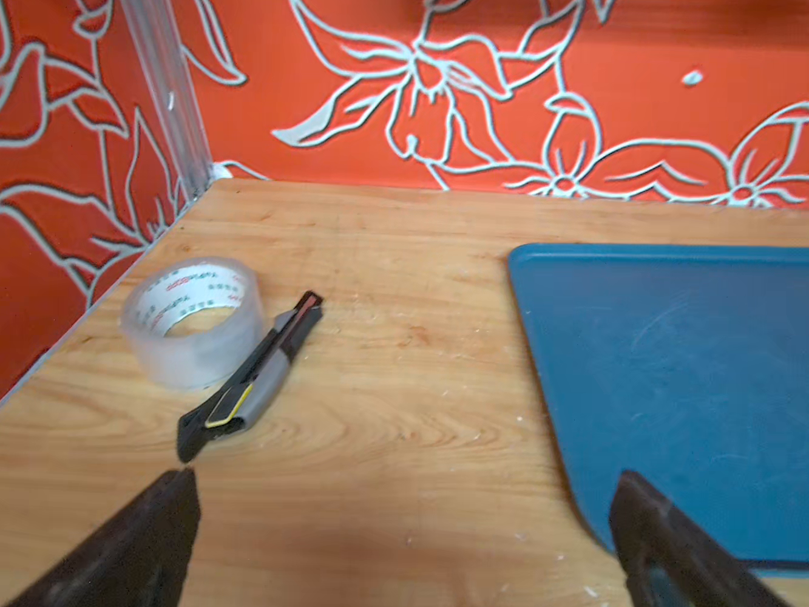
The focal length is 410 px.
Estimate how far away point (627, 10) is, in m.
0.437
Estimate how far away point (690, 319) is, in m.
0.347
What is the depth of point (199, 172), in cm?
53.6
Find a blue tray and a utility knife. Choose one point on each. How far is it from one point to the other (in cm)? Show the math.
Blue tray: pixel (748, 400), depth ≈ 28.4 cm
Utility knife: pixel (257, 373), depth ≈ 28.2 cm
Offset across the image ≈ 34.2 cm
Depth offset = 28.4 - 28.2 = 0.2 cm
Distance = sqrt(offset across the image^2 + depth offset^2) = sqrt(34.2^2 + 0.2^2) = 34.2 cm
